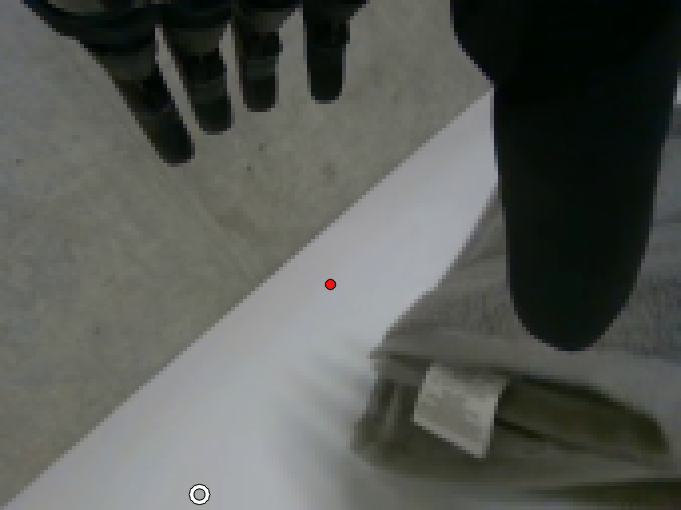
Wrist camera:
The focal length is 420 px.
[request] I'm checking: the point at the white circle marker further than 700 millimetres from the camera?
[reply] Nope
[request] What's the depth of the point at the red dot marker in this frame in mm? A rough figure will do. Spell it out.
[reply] Five hundred twenty-seven millimetres
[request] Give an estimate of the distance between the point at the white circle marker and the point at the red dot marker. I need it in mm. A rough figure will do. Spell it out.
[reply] Two hundred seventy-two millimetres
